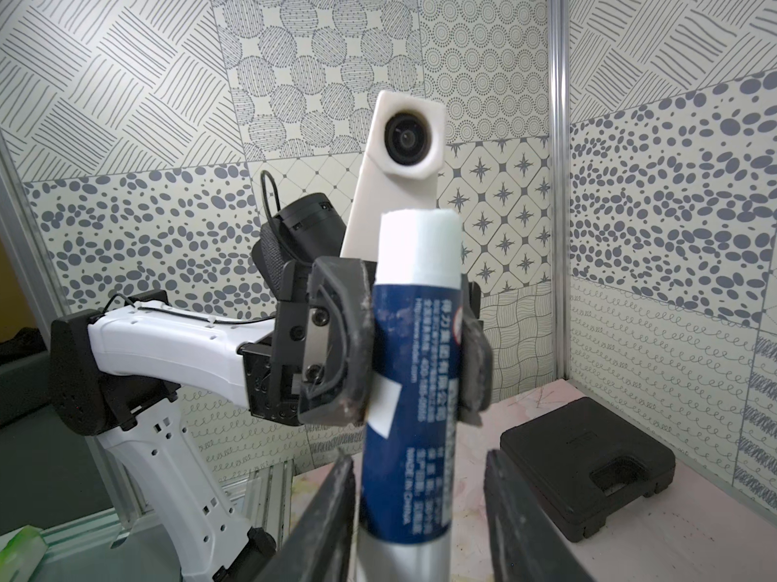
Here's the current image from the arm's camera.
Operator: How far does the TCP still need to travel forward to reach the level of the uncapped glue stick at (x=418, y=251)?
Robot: 1.4 cm
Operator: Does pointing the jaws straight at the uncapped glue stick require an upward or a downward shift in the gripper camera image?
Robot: up
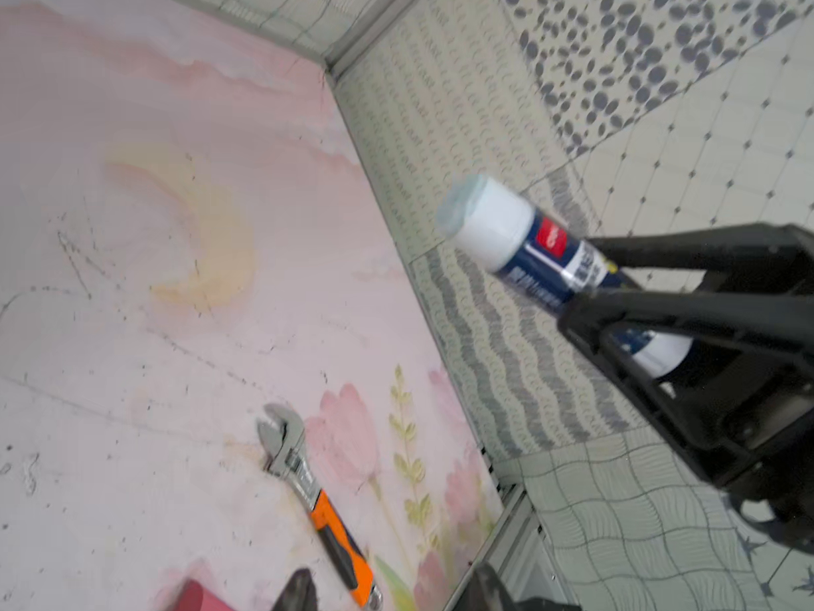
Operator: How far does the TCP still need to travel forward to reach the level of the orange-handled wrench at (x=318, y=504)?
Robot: 23.5 cm
